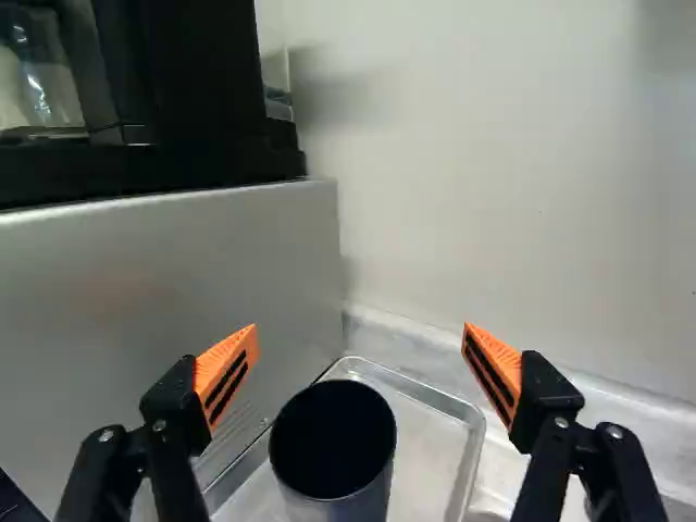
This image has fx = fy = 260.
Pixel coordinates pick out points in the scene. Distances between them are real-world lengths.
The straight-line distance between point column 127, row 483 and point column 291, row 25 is 0.544 meters.
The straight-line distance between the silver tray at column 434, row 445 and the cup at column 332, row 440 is 0.175 meters.
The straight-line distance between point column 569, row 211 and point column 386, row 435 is 0.299 meters.
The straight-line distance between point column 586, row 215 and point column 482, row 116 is 0.160 meters.
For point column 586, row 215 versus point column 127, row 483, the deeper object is point column 586, row 215.
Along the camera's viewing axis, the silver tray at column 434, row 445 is 0.336 meters out.
